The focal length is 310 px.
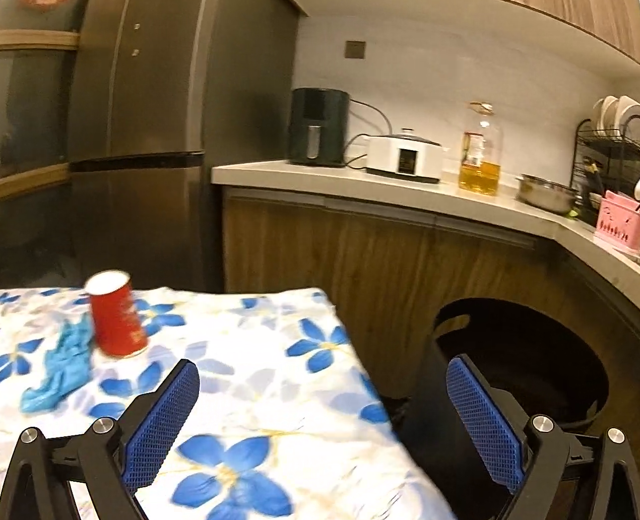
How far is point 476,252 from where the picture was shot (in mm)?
736

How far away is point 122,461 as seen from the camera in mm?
52

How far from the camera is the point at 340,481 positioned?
0.196m

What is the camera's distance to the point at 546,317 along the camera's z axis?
1.053 ft

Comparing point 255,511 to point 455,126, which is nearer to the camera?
point 255,511

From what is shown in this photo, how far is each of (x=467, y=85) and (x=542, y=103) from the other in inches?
14.40

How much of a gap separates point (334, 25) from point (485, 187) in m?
0.971

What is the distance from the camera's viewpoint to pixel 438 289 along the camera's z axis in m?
0.797

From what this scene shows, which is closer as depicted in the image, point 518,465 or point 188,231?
point 518,465

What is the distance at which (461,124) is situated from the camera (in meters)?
1.103

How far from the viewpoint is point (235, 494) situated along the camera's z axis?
169 mm

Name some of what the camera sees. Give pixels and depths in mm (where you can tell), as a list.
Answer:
- red paper cup (116, 316): 269 mm
- cooker (405, 157): 922 mm
- crumpled blue glove (60, 369)
- tall fridge (136, 132): 746 mm
- air fryer (318, 126): 1021 mm
- flowered tablecloth (247, 409): 258 mm

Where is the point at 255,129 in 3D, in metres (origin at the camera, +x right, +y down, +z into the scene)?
(-0.236, -0.479, 1.038)

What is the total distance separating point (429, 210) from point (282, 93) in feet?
2.789

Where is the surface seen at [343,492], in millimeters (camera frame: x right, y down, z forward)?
(18, 178, 186)

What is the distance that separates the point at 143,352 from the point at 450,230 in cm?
72.0

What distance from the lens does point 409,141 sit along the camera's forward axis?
91.0 centimetres

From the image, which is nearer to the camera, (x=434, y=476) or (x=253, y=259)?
(x=434, y=476)
